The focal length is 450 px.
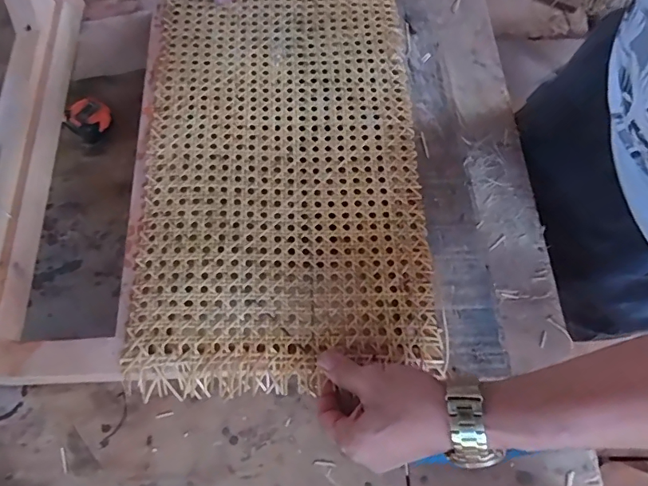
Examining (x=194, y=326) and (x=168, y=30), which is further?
(x=168, y=30)

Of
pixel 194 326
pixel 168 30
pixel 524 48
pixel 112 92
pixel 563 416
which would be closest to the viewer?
pixel 563 416

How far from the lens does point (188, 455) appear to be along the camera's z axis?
488 millimetres

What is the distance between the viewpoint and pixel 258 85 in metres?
0.516

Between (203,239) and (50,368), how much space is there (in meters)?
0.182

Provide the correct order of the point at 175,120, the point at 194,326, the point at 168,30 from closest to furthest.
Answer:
the point at 194,326, the point at 175,120, the point at 168,30

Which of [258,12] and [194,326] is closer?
[194,326]

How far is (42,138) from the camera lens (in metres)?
0.470

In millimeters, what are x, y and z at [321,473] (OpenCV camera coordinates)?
(-4, 247, 487)

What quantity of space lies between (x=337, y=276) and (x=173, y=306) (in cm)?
15.9

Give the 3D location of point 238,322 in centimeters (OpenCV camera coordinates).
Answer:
(-8.0, 7.4, 41.5)

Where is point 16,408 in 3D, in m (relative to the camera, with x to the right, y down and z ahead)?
(-0.349, 0.188, 0.491)

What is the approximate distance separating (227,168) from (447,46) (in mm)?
445

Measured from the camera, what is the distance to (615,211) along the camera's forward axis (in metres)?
0.540

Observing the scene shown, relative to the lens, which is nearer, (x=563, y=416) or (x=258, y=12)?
(x=563, y=416)

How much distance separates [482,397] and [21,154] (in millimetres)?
488

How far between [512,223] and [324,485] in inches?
15.51

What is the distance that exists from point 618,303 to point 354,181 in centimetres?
37.3

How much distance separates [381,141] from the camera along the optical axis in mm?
502

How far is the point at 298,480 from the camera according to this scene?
1.588 ft

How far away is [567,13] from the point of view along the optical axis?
1689 millimetres

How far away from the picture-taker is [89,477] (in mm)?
472

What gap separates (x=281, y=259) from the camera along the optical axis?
1.456 ft
